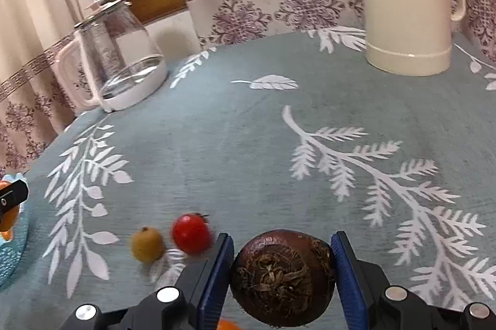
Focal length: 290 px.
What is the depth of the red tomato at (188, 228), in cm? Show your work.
Physical size ≈ 3.0 cm
Edge pixels: (183, 214), (198, 253)
Size in the image = √((198 − 183)² + (253 − 214)²) = 42 px
Distance = focal length × physical size / size in the image = 290 × 3.0 / 42 = 20.7 cm
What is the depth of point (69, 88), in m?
0.39
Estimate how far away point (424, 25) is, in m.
0.28
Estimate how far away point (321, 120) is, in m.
0.28
